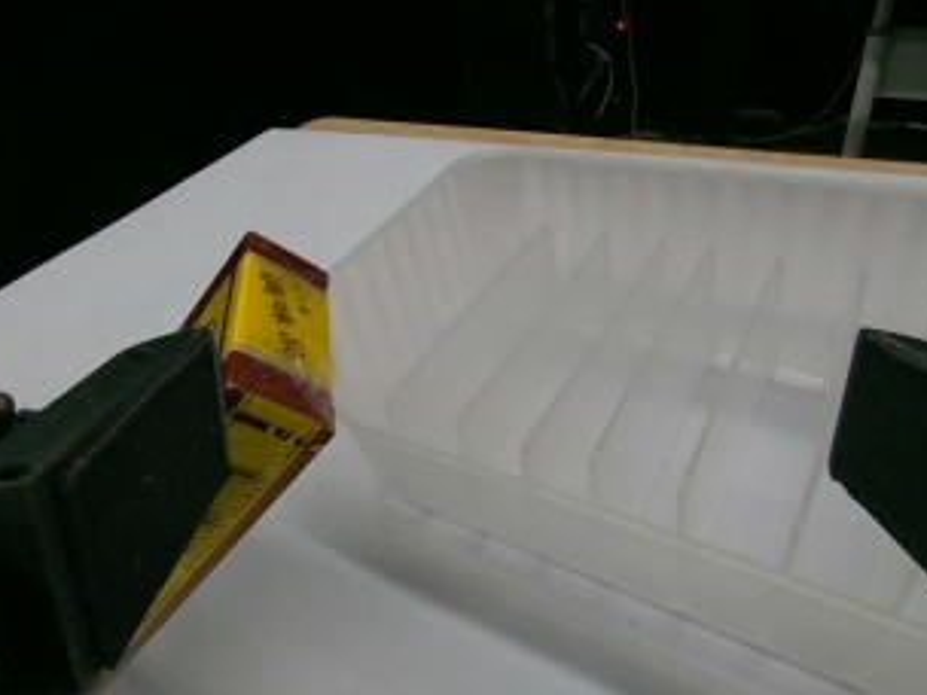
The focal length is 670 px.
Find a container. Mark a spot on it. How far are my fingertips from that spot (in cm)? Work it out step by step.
Where the fingertips would meet: pixel (520, 367), depth ≈ 11.2 cm
Container: pixel (629, 409), depth ≈ 21.3 cm
Ahead = object depth − fingertip depth = 21.3 − 11.2 = 10.1 cm
Right of the fingertips ≈ 4.3 cm
Down from the fingertips ≈ 2.0 cm
Straight-line distance = √(ahead² + right² + down²) = √(10.1² + 4.3² + 2.0²) = 11.2 cm
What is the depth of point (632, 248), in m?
0.29
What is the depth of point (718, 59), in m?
1.73
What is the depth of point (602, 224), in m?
0.29
